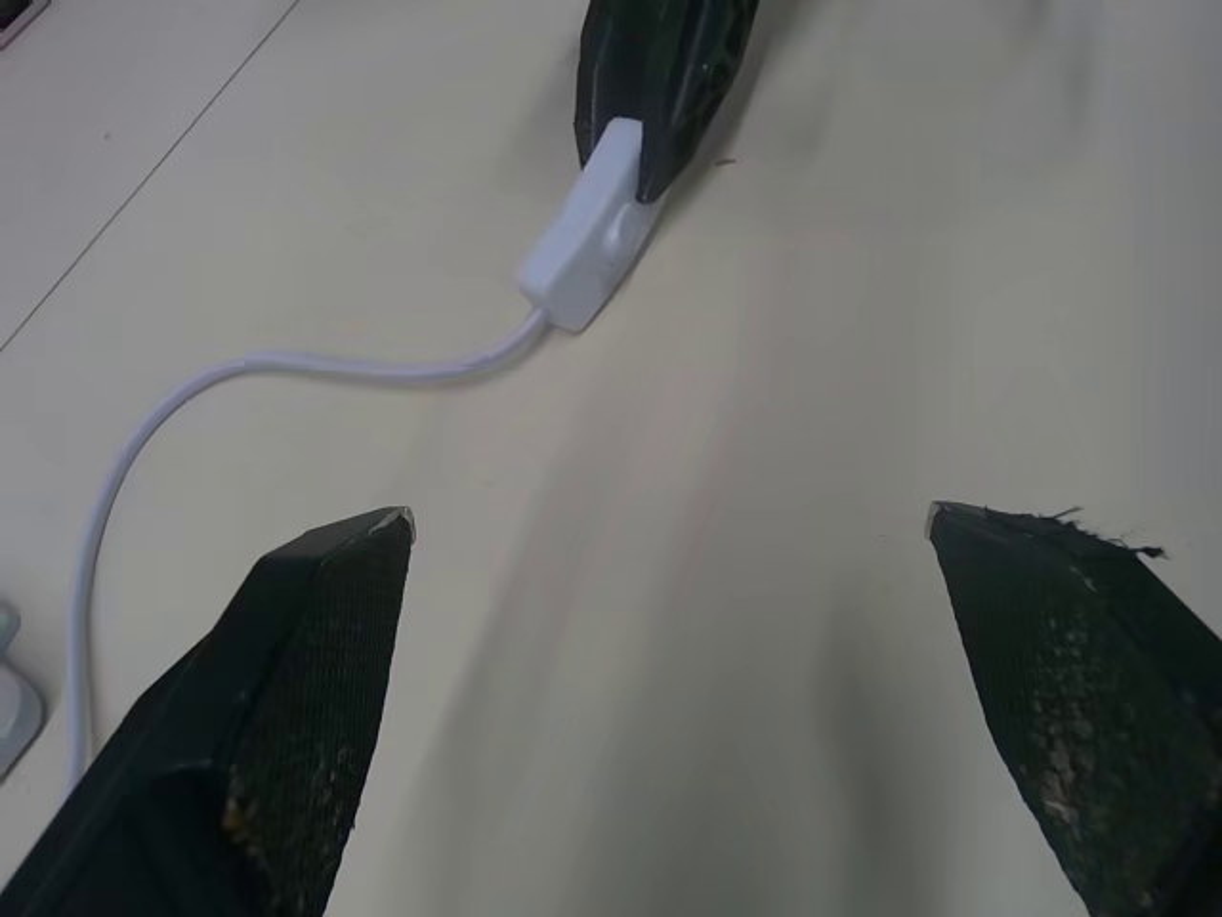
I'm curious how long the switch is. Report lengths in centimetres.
about 4.8 cm
